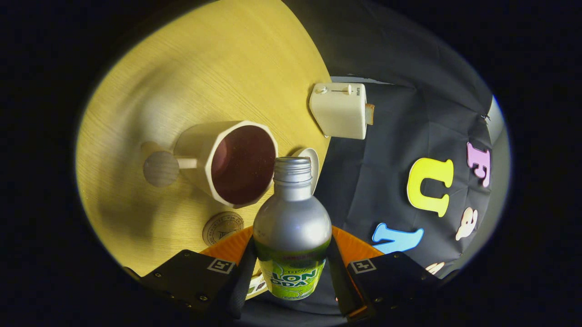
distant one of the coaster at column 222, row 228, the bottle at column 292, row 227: coaster
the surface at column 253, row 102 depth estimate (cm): 23.4
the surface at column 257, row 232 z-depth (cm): 10.2
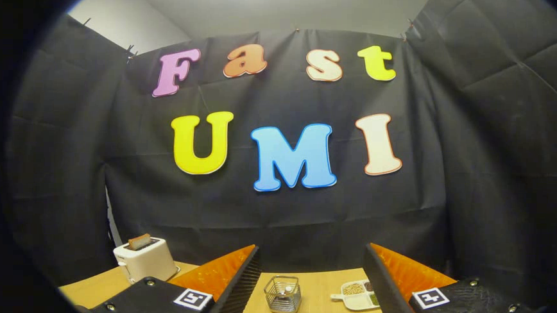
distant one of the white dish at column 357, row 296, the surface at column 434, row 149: surface at column 434, row 149
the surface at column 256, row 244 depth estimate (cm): 76.3
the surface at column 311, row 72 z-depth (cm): 91.1
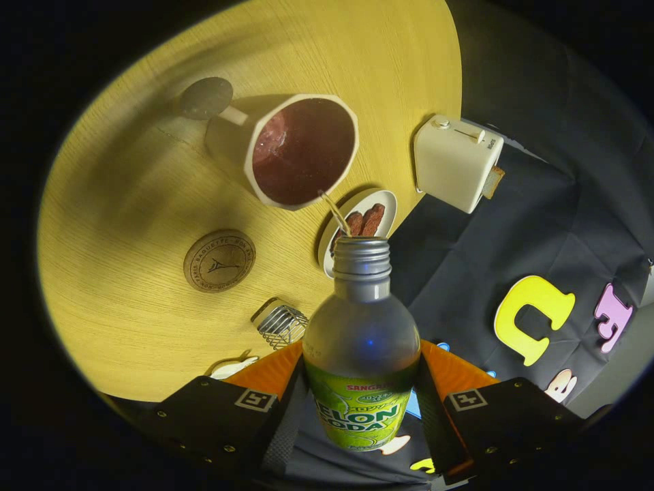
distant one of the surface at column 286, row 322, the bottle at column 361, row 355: surface at column 286, row 322
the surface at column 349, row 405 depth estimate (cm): 8.8
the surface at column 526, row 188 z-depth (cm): 51.4
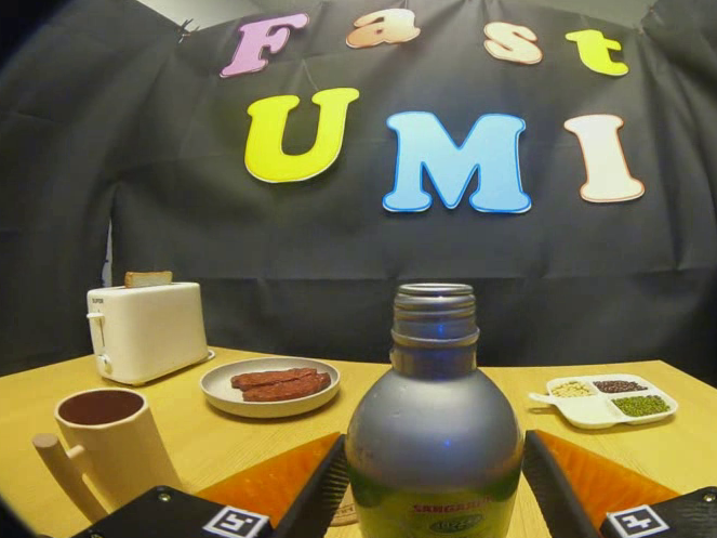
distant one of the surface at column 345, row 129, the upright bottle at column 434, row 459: surface at column 345, row 129
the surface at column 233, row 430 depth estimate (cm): 33.1
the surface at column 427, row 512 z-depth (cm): 8.9
